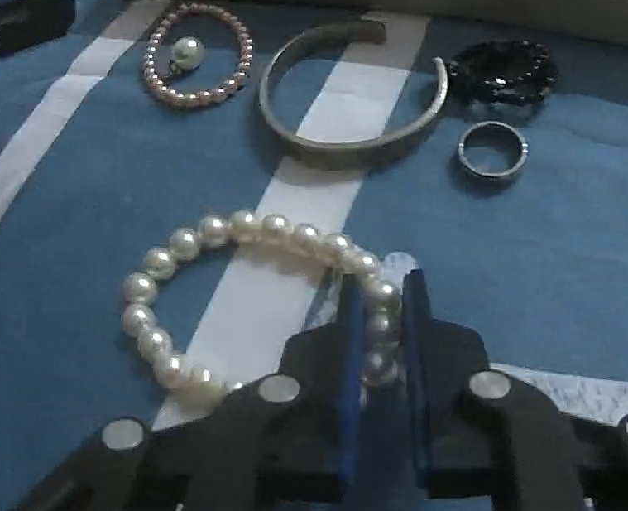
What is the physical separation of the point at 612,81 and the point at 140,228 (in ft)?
0.558

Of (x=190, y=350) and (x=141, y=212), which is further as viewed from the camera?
(x=141, y=212)

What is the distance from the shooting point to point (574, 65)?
15.7 centimetres

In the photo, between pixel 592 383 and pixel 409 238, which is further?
pixel 409 238

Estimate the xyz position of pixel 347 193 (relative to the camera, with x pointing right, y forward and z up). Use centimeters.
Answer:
(1.0, 14.9, 1.8)

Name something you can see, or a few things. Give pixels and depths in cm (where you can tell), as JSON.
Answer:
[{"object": "open silver cuff", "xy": [340, 132], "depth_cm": 16.1}, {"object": "black beaded bracelet", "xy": [505, 74]}, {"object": "small ring", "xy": [493, 152]}, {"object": "pink pearl bracelet", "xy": [199, 65]}, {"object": "white pearl bracelet", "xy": [187, 281]}]

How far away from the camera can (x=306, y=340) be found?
99mm

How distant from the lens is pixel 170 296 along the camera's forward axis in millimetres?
143

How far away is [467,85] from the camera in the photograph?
0.508 feet

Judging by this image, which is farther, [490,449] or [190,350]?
[190,350]

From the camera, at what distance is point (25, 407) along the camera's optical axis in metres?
0.132

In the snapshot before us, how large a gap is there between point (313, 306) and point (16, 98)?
0.183 m

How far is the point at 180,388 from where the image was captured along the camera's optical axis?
12.5 cm

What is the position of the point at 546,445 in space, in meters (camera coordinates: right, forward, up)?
(0.032, 0.065, -0.029)

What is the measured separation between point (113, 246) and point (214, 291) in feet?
0.133

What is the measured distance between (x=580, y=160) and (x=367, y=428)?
100 millimetres

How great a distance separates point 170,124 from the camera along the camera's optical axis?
0.580ft

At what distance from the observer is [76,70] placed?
0.208 metres
